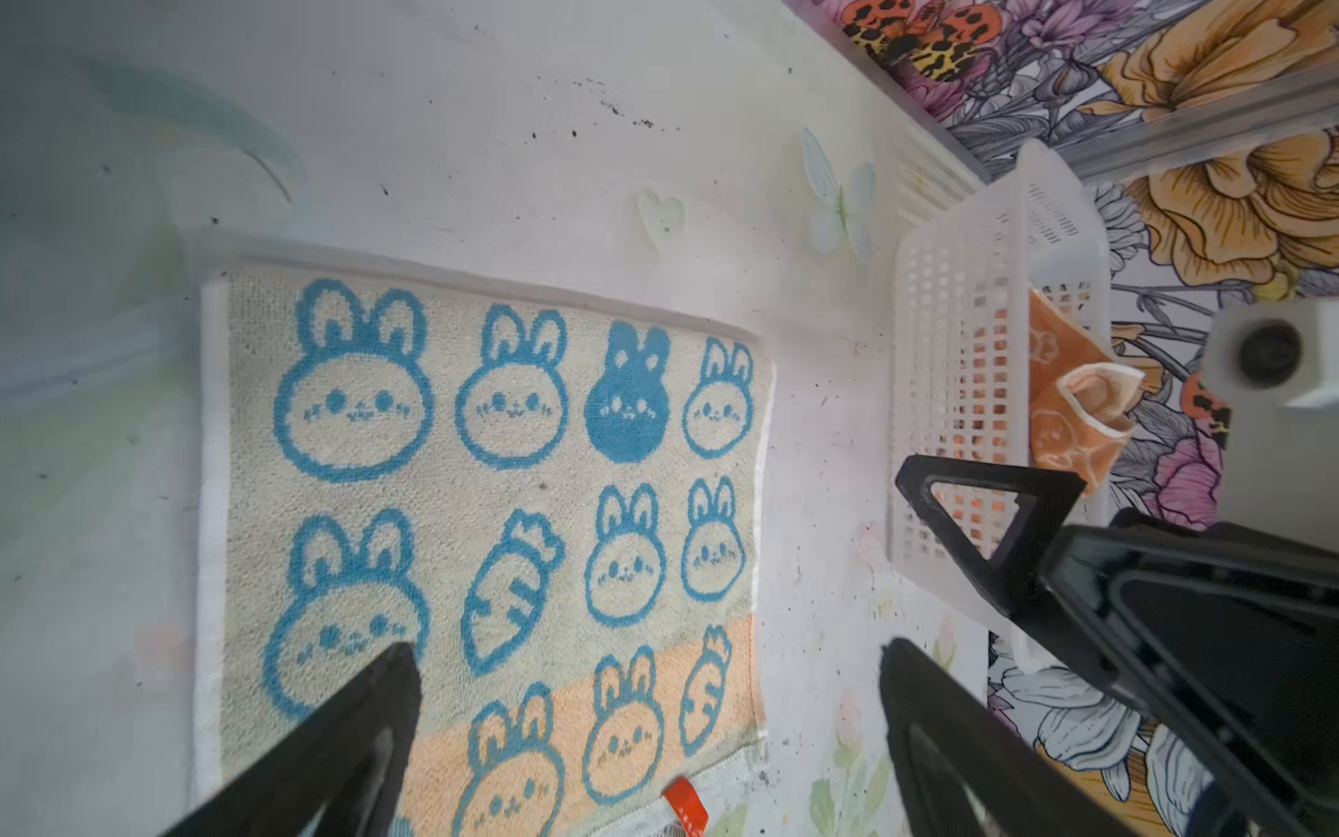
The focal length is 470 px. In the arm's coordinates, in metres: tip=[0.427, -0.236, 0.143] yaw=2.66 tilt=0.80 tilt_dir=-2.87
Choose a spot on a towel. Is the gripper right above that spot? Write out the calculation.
Towel: at (490, 469)
Where the gripper would land: (463, 547)
Offset right in the image ≈ 0.012 m
Offset up in the image ≈ 0.030 m
Image right, in the arm's axes = (cos(yaw), sin(yaw)) = (cos(2.66), sin(2.66)) = (-0.886, 0.463)
Image up, in the arm's axes = (-sin(yaw), cos(yaw)) = (-0.463, -0.886)
Move = offset right × image right + offset up × image up = 0.012 × (-0.886, 0.463) + 0.030 × (-0.463, -0.886) = (-0.025, -0.021) m
New position = tip + move = (0.427, -0.236) + (-0.025, -0.021) = (0.402, -0.257) m
Length of the move = √((-0.025)² + (-0.021)²) = 0.033 m
Lined up (within 0.02 m)? 0.033 ≥ 0.02, so no
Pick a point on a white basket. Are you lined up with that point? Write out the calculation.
White basket: at (1025, 234)
Where the gripper would land: (463, 547)
Offset right in the image ≈ 0.329 m
Offset up in the image ≈ 0.165 m
Image right, in the arm's axes = (cos(yaw), sin(yaw)) = (cos(2.66), sin(2.66)) = (-0.886, 0.463)
Image up, in the arm's axes = (-sin(yaw), cos(yaw)) = (-0.463, -0.886)
Move = offset right × image right + offset up × image up = 0.329 × (-0.886, 0.463) + 0.165 × (-0.463, -0.886) = (-0.368, 0.006) m
New position = tip + move = (0.427, -0.236) + (-0.368, 0.006) = (0.059, -0.230) m
Length of the move = √((-0.368)² + 0.006²) = 0.368 m
Lined up (within 0.02 m)? 0.368 ≥ 0.02, so no
